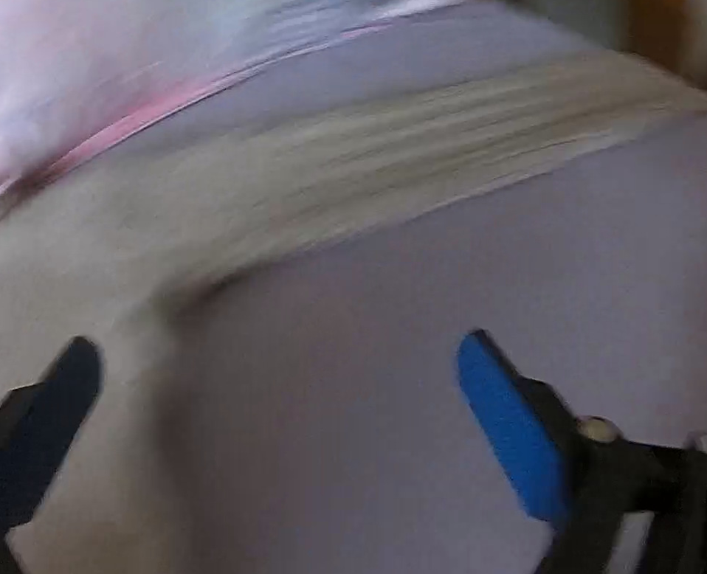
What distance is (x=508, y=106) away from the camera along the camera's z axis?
273mm

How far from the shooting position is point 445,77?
0.996 feet

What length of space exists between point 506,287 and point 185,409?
15.9 centimetres

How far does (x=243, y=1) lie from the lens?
301 mm

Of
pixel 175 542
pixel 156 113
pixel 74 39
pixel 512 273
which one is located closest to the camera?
pixel 175 542

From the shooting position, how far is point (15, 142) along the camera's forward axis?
31.0 centimetres

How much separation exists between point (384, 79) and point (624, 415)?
275mm

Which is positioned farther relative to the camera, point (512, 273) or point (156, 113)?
point (156, 113)

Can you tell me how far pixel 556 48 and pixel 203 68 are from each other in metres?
0.30

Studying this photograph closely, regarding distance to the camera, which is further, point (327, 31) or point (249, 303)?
point (327, 31)

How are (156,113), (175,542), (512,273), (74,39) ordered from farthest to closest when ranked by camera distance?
(156,113), (74,39), (512,273), (175,542)

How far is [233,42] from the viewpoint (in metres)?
0.33

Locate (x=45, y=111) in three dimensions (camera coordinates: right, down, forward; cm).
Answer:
(-25.9, -14.3, 29.8)

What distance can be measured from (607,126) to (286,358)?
239 millimetres

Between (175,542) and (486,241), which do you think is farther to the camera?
(486,241)

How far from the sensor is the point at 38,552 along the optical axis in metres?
0.15

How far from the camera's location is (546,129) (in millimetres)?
257

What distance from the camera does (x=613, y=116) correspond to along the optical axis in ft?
0.82

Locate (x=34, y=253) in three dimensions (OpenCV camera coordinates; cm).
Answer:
(-23.5, -1.7, 27.7)

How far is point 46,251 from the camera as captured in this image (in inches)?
10.89

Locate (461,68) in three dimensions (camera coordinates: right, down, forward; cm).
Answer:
(8.7, -15.8, 30.6)

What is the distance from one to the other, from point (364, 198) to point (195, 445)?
15.7 centimetres

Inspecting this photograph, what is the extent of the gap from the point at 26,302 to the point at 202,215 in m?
0.14
